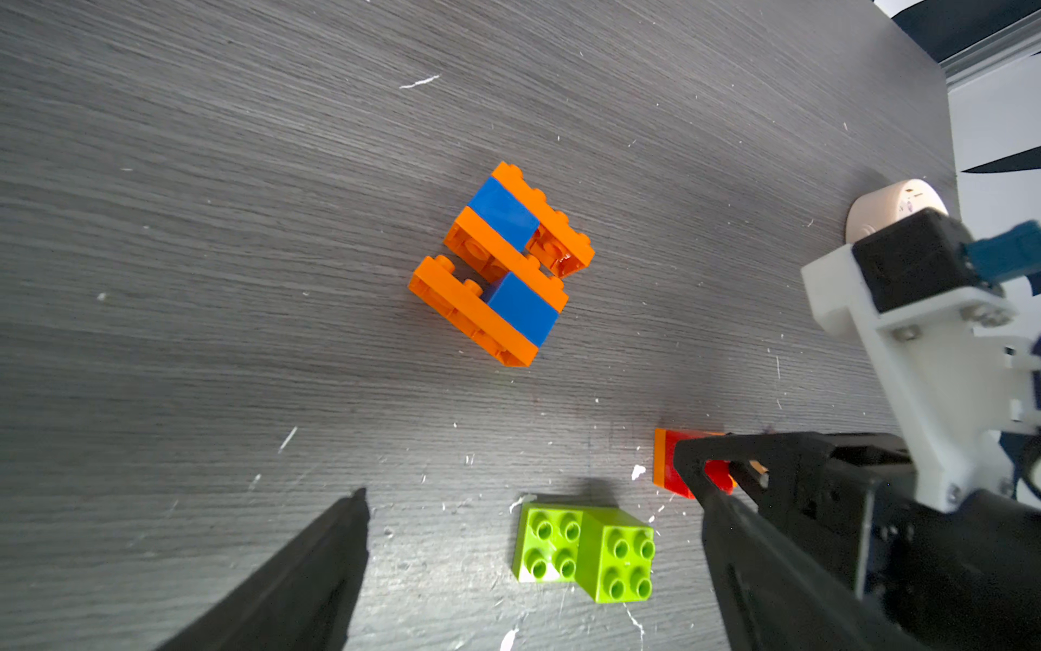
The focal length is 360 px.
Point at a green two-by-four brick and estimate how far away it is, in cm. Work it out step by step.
Position in the image: (591, 546)
Edge pixels: (516, 547), (651, 559)
Apparent span = √((651 - 516)² + (559 - 547)²) = 136 px
True span ≈ 6.6 cm
Depth = focal length · true span / apparent span = 360 · 6.6 / 136 = 17.5 cm
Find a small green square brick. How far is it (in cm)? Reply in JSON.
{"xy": [551, 525], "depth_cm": 18.0}
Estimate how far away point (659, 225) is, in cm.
25.3
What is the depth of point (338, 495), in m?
0.16
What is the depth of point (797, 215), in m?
0.33
